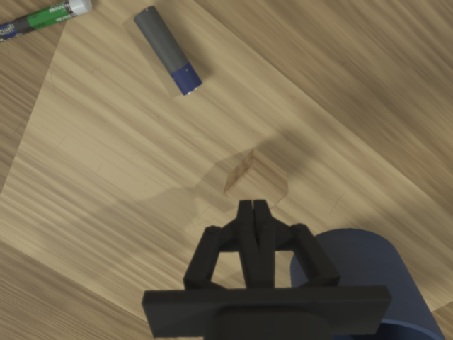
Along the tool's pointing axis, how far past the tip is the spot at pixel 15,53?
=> 0.083 meters
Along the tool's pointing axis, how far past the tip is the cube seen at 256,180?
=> 0.024 meters
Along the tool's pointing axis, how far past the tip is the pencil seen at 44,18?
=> 0.073 meters
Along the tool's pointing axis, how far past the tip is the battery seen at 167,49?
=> 0.056 meters
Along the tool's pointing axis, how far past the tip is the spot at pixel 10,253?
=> 0.070 meters
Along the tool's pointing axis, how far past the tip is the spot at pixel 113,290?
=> 0.053 meters
